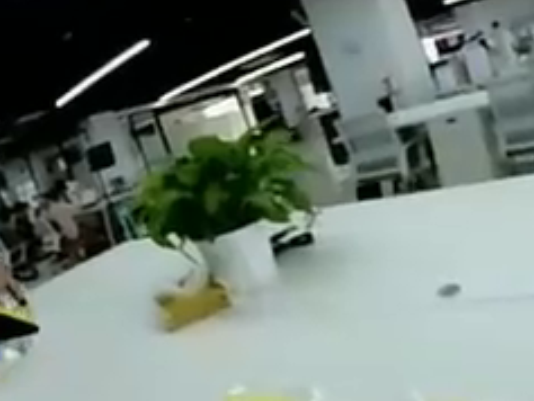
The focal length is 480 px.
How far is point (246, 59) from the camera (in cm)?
548.4
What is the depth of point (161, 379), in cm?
71.3
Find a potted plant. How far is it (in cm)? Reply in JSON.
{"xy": [210, 199], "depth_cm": 85.5}
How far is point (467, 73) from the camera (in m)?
5.045
